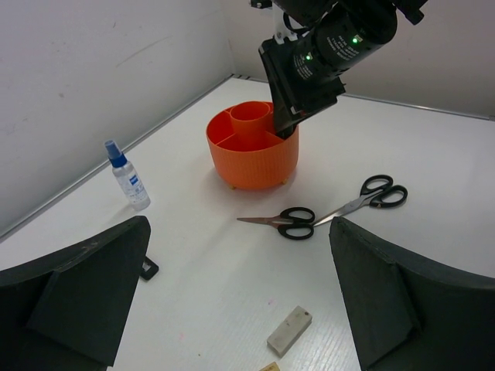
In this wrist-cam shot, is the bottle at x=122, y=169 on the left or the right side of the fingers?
Left
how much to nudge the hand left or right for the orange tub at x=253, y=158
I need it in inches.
0.4 in right
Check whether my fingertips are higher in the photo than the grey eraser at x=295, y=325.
Yes
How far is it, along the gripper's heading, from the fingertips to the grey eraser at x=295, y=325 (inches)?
Roughly 0.4 in
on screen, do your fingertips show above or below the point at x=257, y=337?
Above
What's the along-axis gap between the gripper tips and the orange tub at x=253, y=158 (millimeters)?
Roughly 226 mm
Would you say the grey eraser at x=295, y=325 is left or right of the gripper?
Right
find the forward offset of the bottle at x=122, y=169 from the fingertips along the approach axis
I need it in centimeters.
Roughly 22.6 cm
